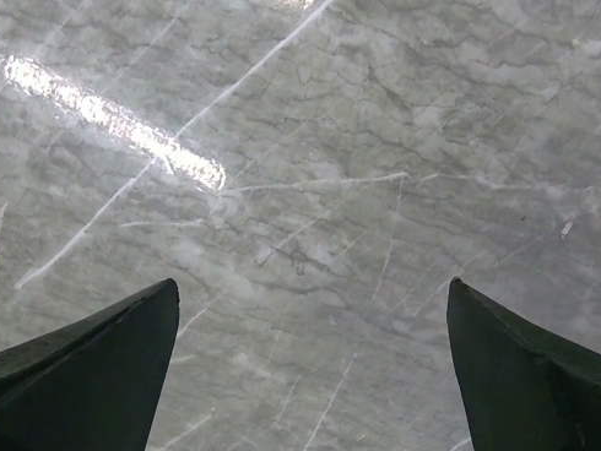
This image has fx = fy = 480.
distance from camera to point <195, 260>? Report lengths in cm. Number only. 26.1
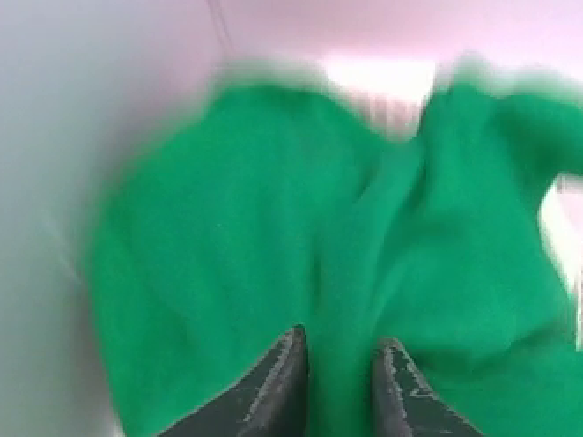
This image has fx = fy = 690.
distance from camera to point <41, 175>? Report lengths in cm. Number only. 24.6
